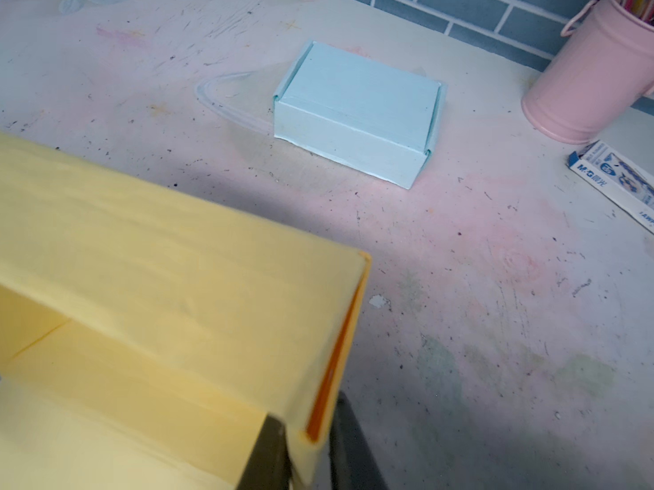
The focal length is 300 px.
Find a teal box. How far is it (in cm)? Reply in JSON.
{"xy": [359, 111], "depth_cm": 28.8}
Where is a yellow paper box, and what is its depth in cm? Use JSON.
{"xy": [157, 311], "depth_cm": 7.5}
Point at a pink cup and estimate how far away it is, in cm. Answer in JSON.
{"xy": [620, 57], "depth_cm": 28.2}
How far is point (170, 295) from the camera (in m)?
0.08
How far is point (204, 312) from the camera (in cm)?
7.7
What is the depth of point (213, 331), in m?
0.07
